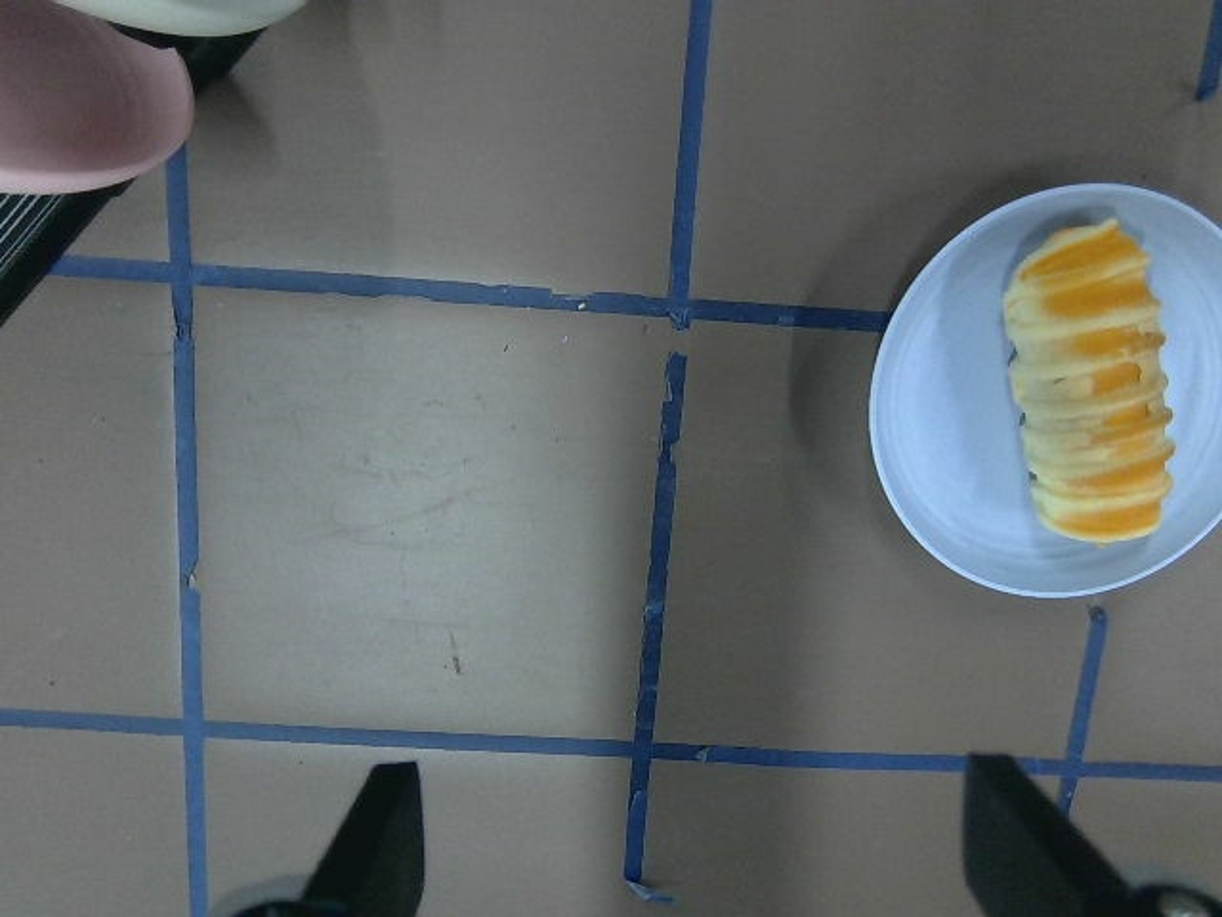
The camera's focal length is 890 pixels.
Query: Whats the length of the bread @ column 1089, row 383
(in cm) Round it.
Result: 15 cm
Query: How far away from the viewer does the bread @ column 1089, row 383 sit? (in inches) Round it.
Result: 16 in
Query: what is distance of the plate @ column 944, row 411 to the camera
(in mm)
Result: 445 mm
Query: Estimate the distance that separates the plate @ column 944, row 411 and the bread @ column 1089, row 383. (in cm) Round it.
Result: 7 cm
